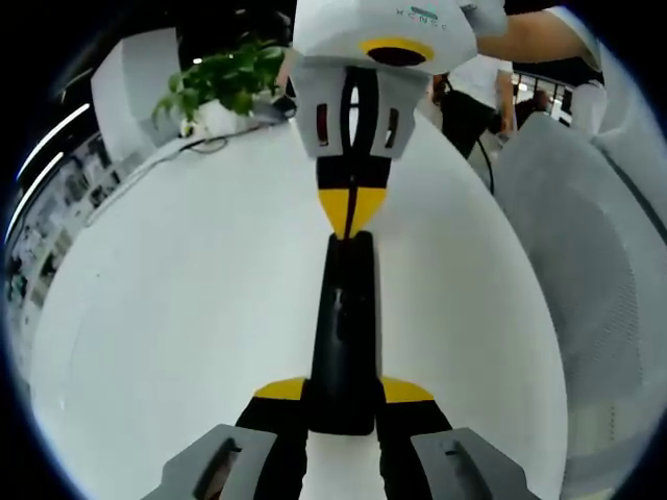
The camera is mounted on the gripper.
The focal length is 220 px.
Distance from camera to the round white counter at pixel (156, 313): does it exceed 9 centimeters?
Yes.
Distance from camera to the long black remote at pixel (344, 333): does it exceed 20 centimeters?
No.
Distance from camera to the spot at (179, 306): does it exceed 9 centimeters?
Yes.
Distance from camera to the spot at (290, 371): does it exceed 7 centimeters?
Yes.
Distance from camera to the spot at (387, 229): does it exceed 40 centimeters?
No.
